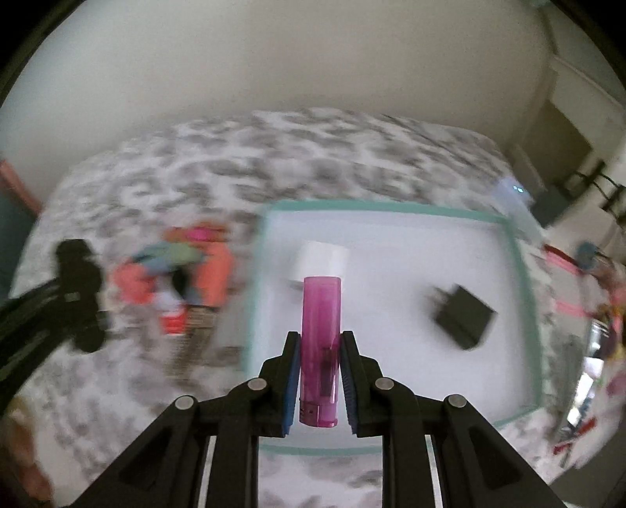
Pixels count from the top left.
Find the distance between pixel <390, 344> and the camera. (in cm) Return JSON.
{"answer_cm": 20.8}
What margin of depth does the white charger @ <322, 258> have over pixel <329, 289>? (in cm) Return JSON.
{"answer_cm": 9.4}
Please estimate how far the white charger @ <322, 258> lies from the black adapter @ <463, 317>. (in cm) Return JSON.
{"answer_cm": 14.0}
What is the distance between the camera and the black adapter @ <463, 317>? (in cm) Return JSON.
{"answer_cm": 18.6}
How far is it from the red tube @ <174, 322> over to the purple lighter @ <319, 344>? (in cm) Return JSON.
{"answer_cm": 17.2}
Tell me which of the purple lighter @ <319, 344> and the red tube @ <174, 322> is more distant from the lens. Return JSON.
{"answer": "red tube"}
